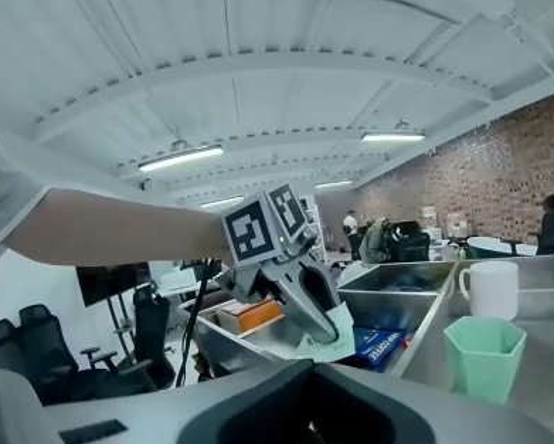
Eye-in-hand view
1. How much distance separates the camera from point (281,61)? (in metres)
1.8
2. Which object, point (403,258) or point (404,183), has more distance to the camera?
point (404,183)
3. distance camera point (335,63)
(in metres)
1.8
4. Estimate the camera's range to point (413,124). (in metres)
3.3
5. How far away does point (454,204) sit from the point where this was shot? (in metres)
3.1
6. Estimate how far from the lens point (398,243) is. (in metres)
2.1
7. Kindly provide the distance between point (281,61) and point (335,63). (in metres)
0.5
